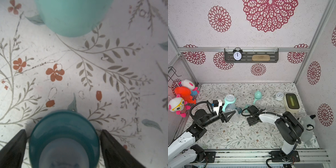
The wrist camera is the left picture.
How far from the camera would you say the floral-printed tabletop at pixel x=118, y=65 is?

approximately 10.0 centimetres

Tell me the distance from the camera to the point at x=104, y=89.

approximately 9.9 centimetres

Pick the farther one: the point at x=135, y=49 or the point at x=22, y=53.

the point at x=135, y=49

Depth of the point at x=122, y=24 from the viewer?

approximately 9.7 centimetres

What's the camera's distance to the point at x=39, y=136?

approximately 7.7 centimetres

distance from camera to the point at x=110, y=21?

approximately 9.4 centimetres

